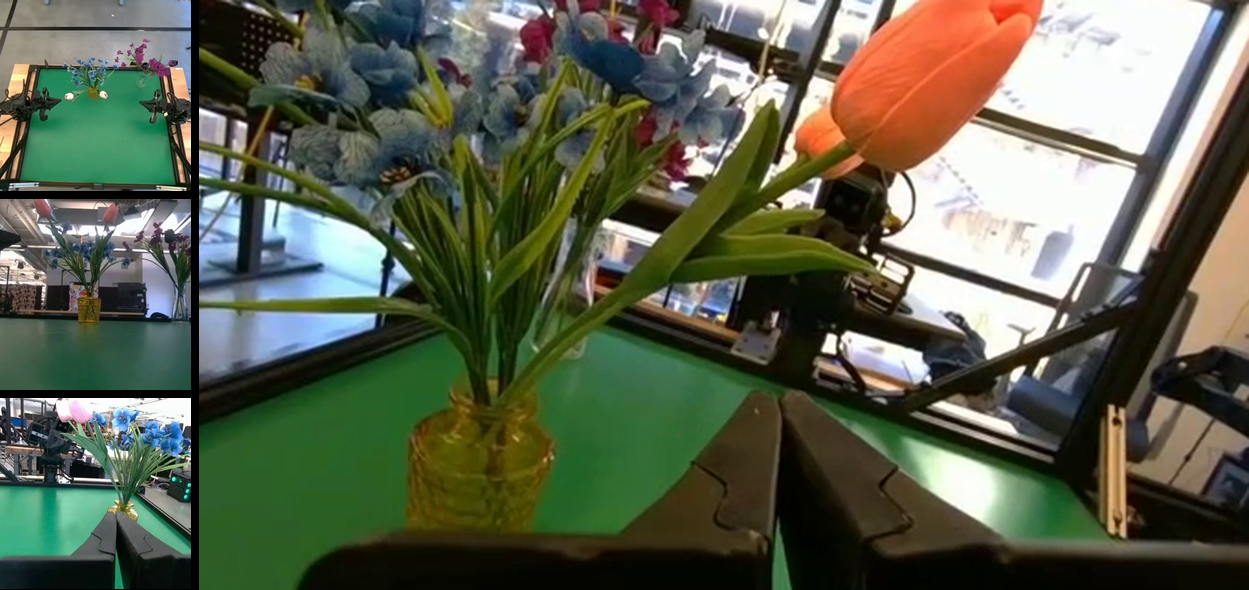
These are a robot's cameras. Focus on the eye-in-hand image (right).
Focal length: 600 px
**Hey, which is nearer the camera, the surface at <1095, 61> or the surface at <367, 423>?**
The surface at <367, 423> is closest.

**Which has the larger depth value, the surface at <230, 234> or the surface at <1013, 438>?**
The more distant is the surface at <230, 234>.

**Along the viewing direction, how far away is the surface at <1148, 83>? Answer in meters.**
The depth is 3.28 meters.

**Q: distance between the surface at <1014, 180> and the surface at <500, 195>? Answer in meters.**
Estimated: 3.72 meters.

**Let me check the distance from the surface at <1013, 438> to the surface at <367, 423>. Answer in meters.**
About 0.74 meters, straight-line.

**Between the surface at <500, 195> and the surface at <1014, 180>, what's closest to the camera?**
The surface at <500, 195> is the nearer one.

**How far would I have to move to get from the surface at <1148, 83> to the surface at <1095, 61> in a straight line? Answer in meters.**
Approximately 0.31 meters.

